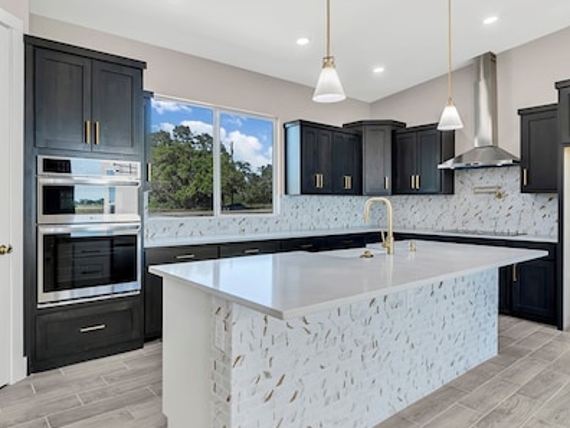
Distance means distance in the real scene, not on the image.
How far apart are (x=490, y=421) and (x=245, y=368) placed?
164 centimetres

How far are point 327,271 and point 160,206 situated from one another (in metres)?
2.80

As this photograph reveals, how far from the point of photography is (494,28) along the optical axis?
437cm

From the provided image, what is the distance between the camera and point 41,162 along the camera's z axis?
9.56 ft

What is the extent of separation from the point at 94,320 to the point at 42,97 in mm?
1784

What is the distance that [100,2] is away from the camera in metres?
3.37

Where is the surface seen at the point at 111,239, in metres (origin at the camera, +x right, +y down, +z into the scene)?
(-1.44, 0.21, 3.25)

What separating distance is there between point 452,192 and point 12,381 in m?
5.34

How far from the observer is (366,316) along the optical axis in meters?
2.26

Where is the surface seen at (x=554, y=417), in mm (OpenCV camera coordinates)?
(1632, 1225, 2397)

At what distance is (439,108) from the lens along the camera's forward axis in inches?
225

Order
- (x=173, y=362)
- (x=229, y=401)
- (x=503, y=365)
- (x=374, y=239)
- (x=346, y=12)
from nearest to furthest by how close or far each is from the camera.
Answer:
(x=229, y=401) < (x=173, y=362) < (x=503, y=365) < (x=346, y=12) < (x=374, y=239)

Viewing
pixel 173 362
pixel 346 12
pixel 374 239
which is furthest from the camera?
pixel 374 239

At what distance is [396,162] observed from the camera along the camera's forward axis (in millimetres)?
5933

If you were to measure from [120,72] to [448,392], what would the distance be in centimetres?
355

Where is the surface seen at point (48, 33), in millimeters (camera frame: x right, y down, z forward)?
(-2177, -1657, 3570)

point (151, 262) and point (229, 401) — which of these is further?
point (151, 262)

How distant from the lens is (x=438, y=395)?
269 centimetres

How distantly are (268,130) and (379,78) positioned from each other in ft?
5.89

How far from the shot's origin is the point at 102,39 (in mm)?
3867

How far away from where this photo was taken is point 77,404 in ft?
8.25

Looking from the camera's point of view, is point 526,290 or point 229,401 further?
point 526,290

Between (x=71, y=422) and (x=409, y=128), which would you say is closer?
(x=71, y=422)
